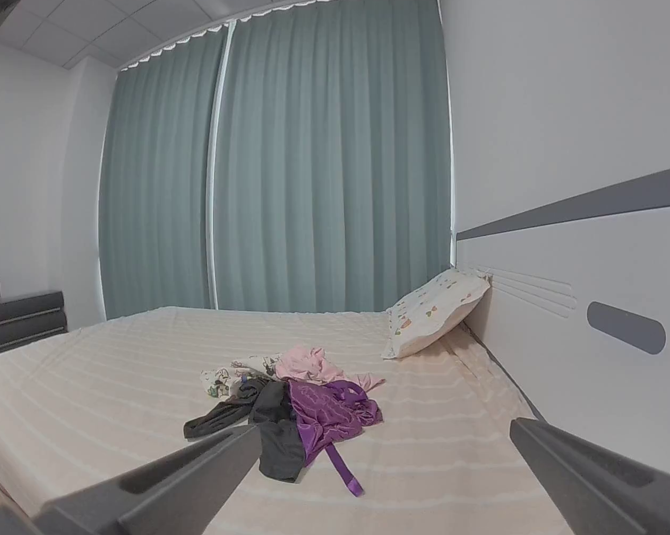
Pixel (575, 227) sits 35 cm from the camera.
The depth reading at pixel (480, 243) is 94 cm.
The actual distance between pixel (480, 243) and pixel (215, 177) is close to 199 cm.
